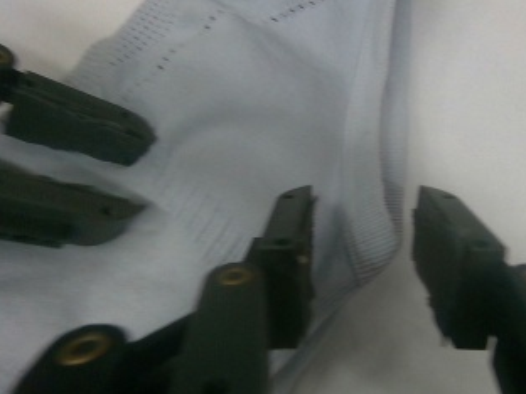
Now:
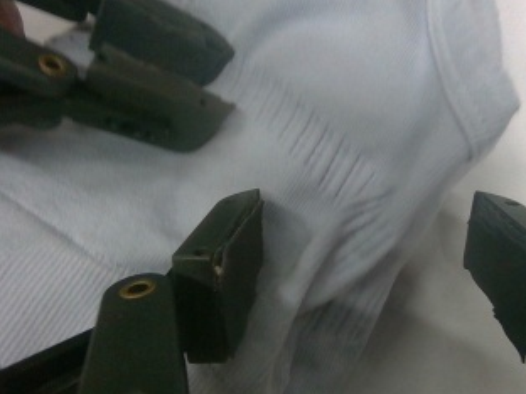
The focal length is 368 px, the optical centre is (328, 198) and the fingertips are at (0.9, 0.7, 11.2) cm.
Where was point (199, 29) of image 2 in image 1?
[119, 119]
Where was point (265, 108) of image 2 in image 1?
[186, 206]
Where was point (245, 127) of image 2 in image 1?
[163, 222]
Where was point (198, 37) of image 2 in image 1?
[116, 127]
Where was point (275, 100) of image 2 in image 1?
[197, 200]
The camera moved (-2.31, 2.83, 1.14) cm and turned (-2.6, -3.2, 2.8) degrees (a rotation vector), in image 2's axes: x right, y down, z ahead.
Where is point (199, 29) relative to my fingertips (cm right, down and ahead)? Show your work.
In image 1: (119, 119)
Lens distortion: small
Without the rotation = (119, 119) rotated by (2.6, 3.2, -2.8) degrees = (140, 114)
Parallax in y = 114 - 29 = 85 px
Pixels from centre = 114 - 198 = -84 px
Depth = (focal length · move down - pixels from centre · move ahead) / parallax = (368 · 2.83 - (-84) · 1.14) / 85 = (1041.44 - (-95.76)) / 85 = 1137.2 / 85 = 13.4 cm
Right of the camera = (x - centre x) · depth / focal length = (199 - 328) · 13.4 / 368 = -4.7 cm
Down from the camera = (y - centre y) · depth / focal length = (29 - 198) · 13.4 / 368 = -6.2 cm
From the fingertips = (right, down, depth) - fingertips = (-4.7, -6.2, 13.4) - (0.9, 0.7, 11.2) = (-5.6, -6.9, 2.2) cm
Would closing now pinch that exact spot? no
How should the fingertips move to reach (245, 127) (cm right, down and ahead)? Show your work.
In image 1: (163, 222)
Lens distortion: small
Without the rotation = (163, 222) rotated by (2.6, 3.2, -2.8) degrees = (188, 212)
Parallax in y = 212 - 127 = 85 px
Pixels from centre = 212 - 198 = 14 px
Depth = (focal length · move down - pixels from centre · move ahead) / parallax = (368 · 2.83 - 14 · 1.14) / 85 = (1041.44 - 15.96) / 85 = 1025.48 / 85 = 12.1 cm
Right of the camera = (x - centre x) · depth / focal length = (245 - 328) · 12.1 / 368 = -2.7 cm
Down from the camera = (y - centre y) · depth / focal length = (127 - 198) · 12.1 / 368 = -2.3 cm
From the fingertips = (right, down, depth) - fingertips = (-2.7, -2.3, 12.1) - (0.9, 0.7, 11.2) = (-3.6, -3.0, 0.9) cm
Would closing now pinch that exact spot? no
